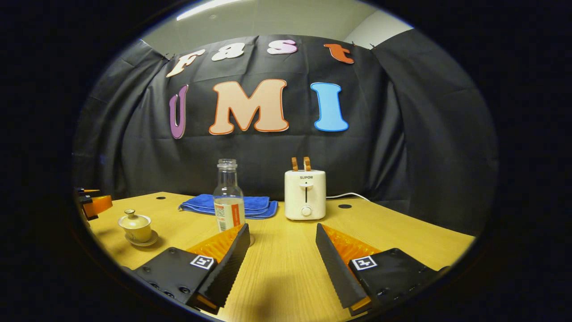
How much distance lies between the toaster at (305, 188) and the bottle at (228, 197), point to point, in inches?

8.4

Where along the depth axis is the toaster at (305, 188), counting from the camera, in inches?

15.2

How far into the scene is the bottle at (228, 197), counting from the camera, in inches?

9.4

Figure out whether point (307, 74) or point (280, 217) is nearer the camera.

point (280, 217)

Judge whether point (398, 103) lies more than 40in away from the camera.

No.

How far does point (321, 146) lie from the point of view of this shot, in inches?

24.2

